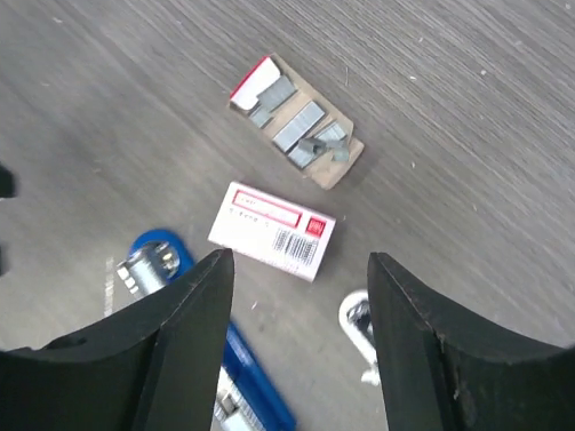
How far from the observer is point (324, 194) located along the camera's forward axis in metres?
0.279

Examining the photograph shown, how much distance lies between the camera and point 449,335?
0.077m

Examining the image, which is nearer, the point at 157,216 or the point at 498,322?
the point at 498,322

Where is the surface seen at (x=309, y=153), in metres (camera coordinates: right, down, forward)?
(0.014, -0.038, 0.274)

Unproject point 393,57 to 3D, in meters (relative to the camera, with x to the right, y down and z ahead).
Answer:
(0.066, -0.098, 0.275)

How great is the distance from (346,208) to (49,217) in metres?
0.200

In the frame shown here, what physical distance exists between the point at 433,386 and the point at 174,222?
242 millimetres

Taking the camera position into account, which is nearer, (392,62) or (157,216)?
(392,62)

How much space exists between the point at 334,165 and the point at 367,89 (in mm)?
52

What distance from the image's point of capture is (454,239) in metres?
0.265

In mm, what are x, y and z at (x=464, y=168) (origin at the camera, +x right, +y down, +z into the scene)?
(107, -28, 265)

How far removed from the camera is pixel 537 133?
0.259m

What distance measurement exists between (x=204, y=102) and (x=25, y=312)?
0.610ft

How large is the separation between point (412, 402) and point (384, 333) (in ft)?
0.097

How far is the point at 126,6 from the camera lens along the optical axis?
1.001 feet

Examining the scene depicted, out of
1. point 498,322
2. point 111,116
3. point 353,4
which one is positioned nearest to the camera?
point 498,322

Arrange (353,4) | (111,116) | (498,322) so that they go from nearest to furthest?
(498,322) < (353,4) < (111,116)

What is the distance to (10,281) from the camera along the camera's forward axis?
0.312 m

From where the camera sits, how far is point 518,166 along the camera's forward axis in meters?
0.260

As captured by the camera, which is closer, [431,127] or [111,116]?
[431,127]

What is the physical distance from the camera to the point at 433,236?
26.7 cm

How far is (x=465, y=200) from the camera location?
0.265m
